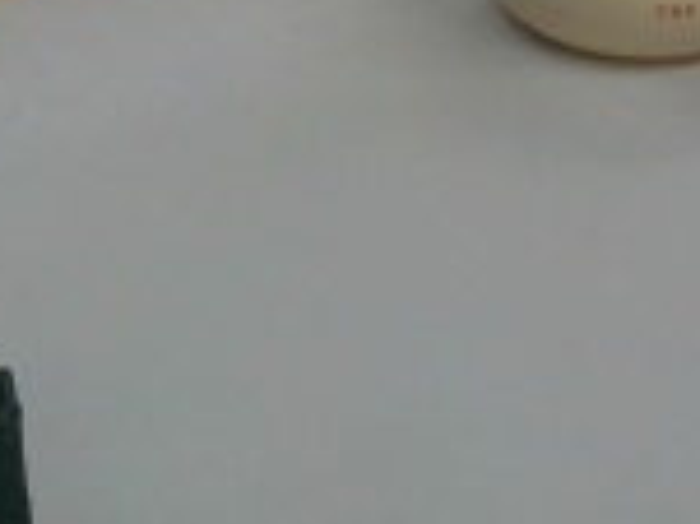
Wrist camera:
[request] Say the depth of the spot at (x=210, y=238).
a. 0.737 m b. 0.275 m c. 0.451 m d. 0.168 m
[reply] b
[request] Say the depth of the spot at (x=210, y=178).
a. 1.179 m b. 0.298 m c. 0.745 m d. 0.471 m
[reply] b
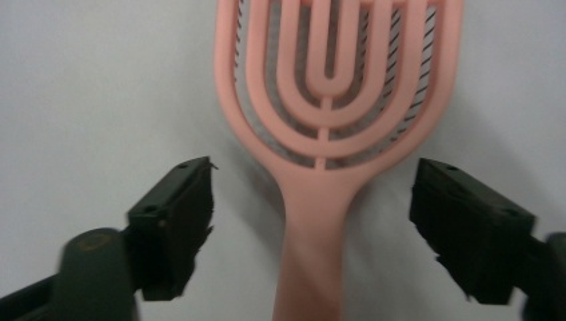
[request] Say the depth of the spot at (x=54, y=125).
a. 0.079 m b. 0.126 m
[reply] b
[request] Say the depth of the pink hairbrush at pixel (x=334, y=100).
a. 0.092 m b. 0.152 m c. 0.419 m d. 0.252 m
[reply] a
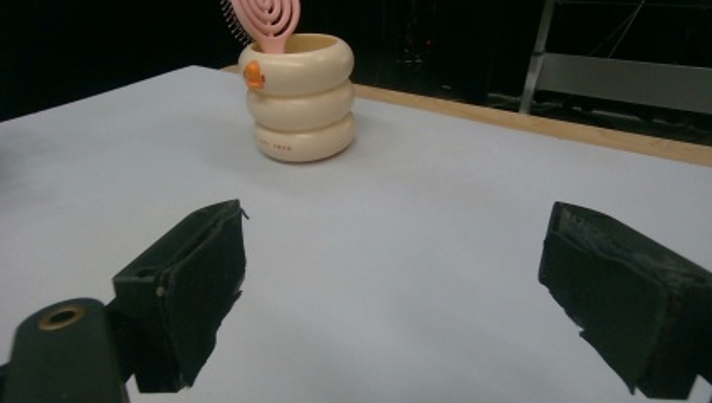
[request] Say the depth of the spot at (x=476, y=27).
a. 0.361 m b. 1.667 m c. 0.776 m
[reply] b
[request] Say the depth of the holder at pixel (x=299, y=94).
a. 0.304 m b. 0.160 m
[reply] a
